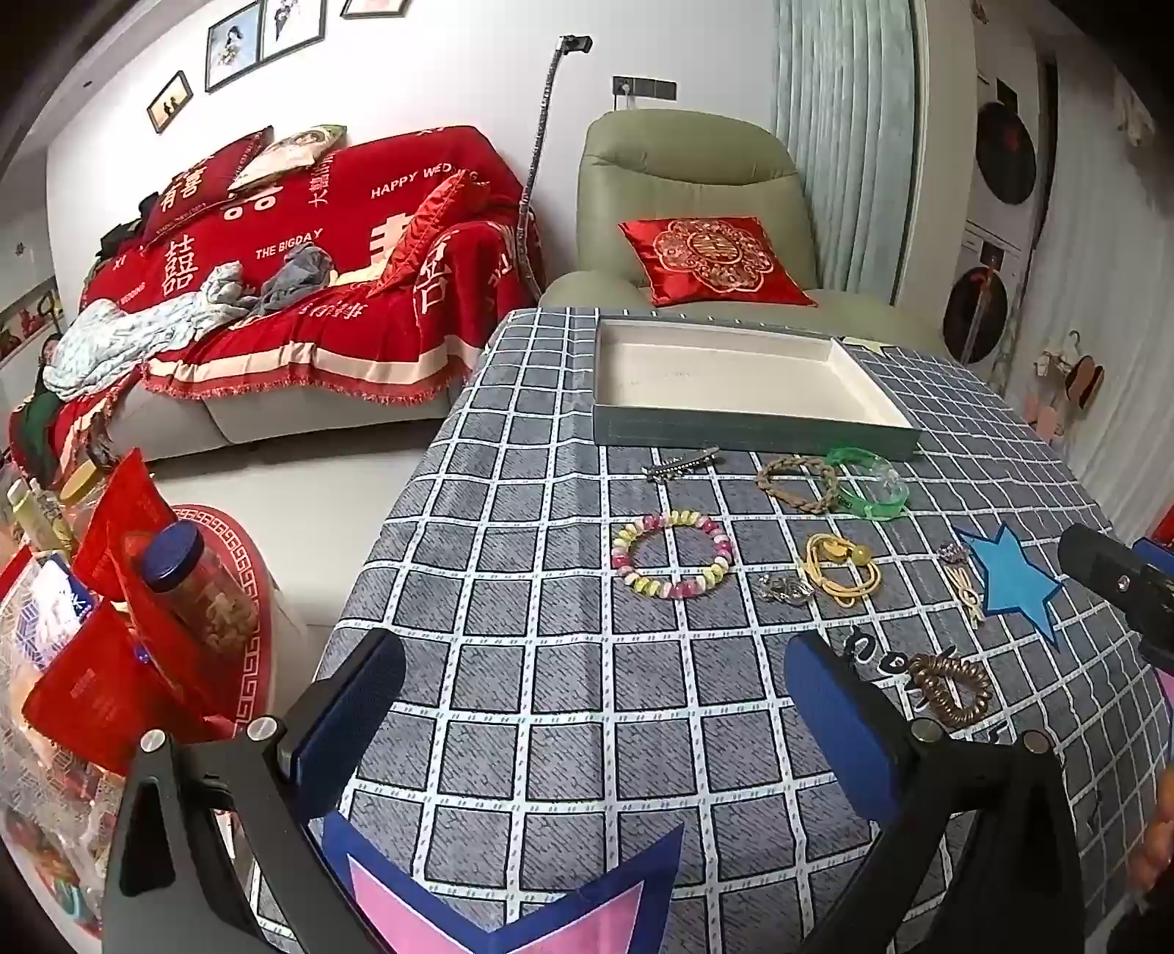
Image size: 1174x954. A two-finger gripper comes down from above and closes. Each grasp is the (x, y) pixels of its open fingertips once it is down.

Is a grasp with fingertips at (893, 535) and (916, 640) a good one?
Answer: No

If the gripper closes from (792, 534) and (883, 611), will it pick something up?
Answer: Yes

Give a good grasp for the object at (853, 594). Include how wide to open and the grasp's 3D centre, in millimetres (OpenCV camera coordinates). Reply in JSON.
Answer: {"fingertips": [[790, 541], [888, 600]], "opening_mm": 75, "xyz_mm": [153, 42, 248]}

